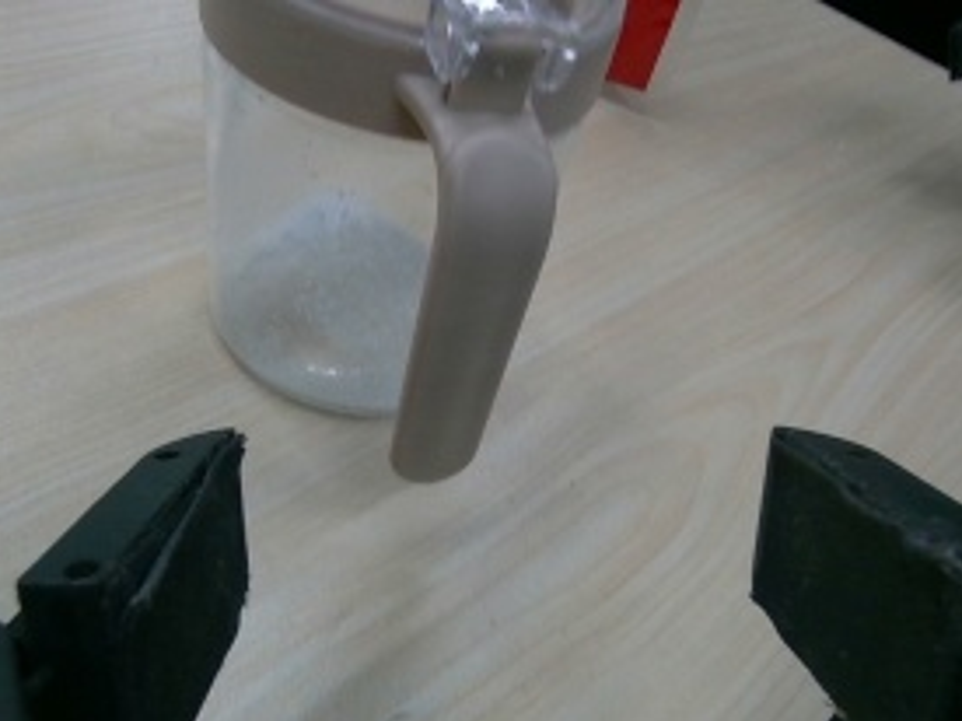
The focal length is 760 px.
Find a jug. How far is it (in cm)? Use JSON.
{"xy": [376, 264], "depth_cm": 15.5}
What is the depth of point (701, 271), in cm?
25.9
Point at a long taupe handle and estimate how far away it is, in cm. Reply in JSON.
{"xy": [491, 155], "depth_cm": 11.0}
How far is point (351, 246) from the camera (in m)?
0.151
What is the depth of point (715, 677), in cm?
16.4
